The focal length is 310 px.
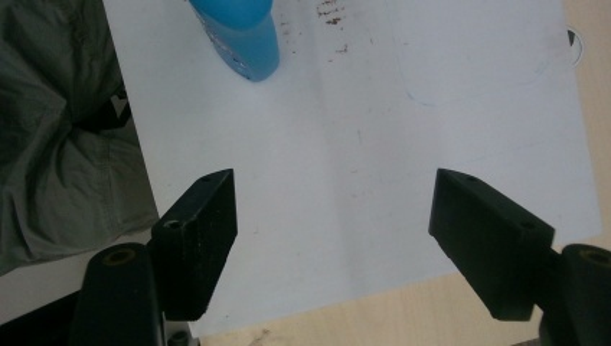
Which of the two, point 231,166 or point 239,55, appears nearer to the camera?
point 239,55

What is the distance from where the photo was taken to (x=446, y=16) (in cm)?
35.0

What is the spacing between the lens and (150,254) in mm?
71

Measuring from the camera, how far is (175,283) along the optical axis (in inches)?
2.90

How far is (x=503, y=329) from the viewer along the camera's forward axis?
38.5 centimetres

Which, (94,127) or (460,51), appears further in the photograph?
(94,127)

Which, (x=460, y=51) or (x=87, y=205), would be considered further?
(x=87, y=205)

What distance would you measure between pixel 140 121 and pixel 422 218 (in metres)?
0.333

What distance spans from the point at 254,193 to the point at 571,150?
372 millimetres

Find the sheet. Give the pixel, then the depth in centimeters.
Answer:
(434, 108), 35.3 centimeters

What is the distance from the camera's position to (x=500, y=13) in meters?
0.353

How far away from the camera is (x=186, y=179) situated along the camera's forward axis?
34.3 cm

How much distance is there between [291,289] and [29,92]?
0.464 metres

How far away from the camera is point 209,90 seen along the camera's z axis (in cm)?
34.0

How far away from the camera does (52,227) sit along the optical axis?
428 mm

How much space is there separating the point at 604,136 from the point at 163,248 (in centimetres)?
51.3

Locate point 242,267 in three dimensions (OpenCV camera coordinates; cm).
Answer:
(-6.9, 10.5, 35.1)

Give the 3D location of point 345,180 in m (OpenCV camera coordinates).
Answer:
(0.046, 0.008, 0.352)
